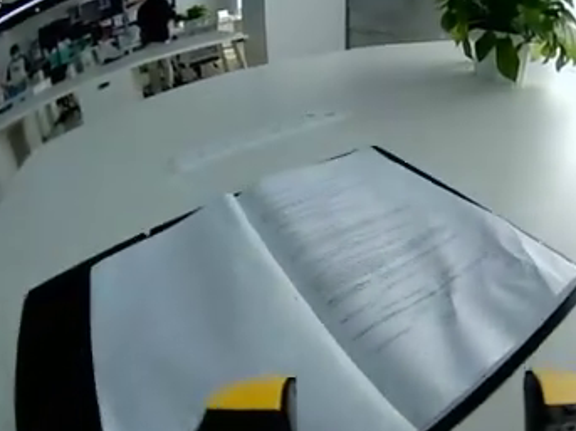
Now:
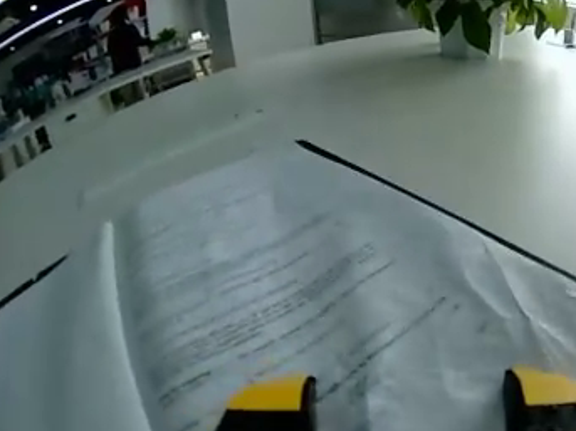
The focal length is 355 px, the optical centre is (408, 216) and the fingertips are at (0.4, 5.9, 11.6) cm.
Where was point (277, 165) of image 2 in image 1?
[367, 163]
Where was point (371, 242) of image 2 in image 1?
[444, 221]
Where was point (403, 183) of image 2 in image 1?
[456, 186]
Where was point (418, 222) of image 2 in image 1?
[471, 212]
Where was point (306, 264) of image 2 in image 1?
[405, 230]
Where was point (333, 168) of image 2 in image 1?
[409, 171]
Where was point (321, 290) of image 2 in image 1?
[419, 244]
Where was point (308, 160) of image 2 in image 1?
[384, 161]
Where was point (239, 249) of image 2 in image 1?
[358, 217]
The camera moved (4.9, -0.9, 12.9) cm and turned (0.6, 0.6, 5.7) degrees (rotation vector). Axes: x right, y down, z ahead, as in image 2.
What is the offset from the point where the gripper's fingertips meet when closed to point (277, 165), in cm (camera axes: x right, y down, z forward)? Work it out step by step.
In image 1: (367, 163)
Lens distortion: too large to triangulate
Depth by eye ≈ 27.9 cm
Right of the camera ≈ -10.9 cm
Down from the camera ≈ -4.3 cm
From the fingertips = (right, down, depth) − fingertips = (-10.9, -4.3, 27.9) − (0.4, 5.9, 11.6) = (-11.3, -10.2, 16.3) cm
Between the fingers? no
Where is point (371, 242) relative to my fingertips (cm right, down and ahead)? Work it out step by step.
In image 1: (444, 221)
Lens distortion: small
Without the rotation = (444, 221) rotated by (-0.6, -0.6, -5.7) degrees = (441, 221)
Parallax in x = 441 − 371 = 70 px
Pixels from centre = 441 − 408 = 33 px
Depth = (focal length × move right − pixels from centre × move ahead) ÷ parallax = (355 × 4.9 − 33 × 12.9) ÷ 70 = (1739.5 − 425.7) ÷ 70 = 1313.8 ÷ 70 = 18.8 cm
Right of the camera = (x − centre x) × depth ÷ focal length = (371 − 408) × 18.8 ÷ 355 = -2.0 cm
Down from the camera = (y − centre y) × depth ÷ focal length = (242 − 216) × 18.8 ÷ 355 = 1.4 cm
From the fingertips = (right, down, depth) − fingertips = (-2.0, 1.4, 18.8) − (0.4, 5.9, 11.6) = (-2.4, -4.5, 7.2) cm
Between the fingers? no
